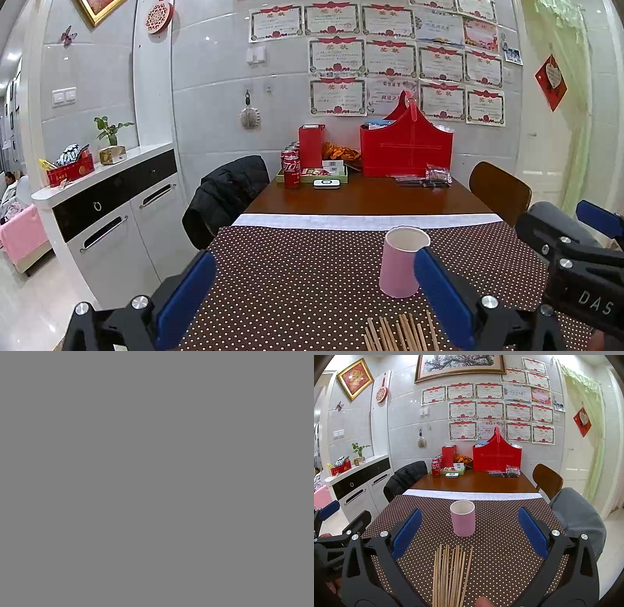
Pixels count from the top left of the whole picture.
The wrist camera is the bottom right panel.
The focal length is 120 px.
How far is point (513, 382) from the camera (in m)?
0.852
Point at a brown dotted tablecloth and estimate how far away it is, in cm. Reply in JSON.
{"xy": [498, 520], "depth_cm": 45.2}
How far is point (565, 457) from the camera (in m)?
1.038
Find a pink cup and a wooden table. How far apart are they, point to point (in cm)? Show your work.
Pink cup: pixel (462, 520), depth ≈ 35.2 cm
Wooden table: pixel (475, 484), depth ≈ 78.0 cm
Offset across the image ≈ 9.9 cm
Depth offset = 78.0 - 35.2 = 42.8 cm
Total distance = sqrt(offset across the image^2 + depth offset^2) = sqrt(9.9^2 + 42.8^2) = 43.9 cm
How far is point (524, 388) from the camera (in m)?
0.856
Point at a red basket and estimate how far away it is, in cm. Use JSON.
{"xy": [497, 455], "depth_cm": 94.2}
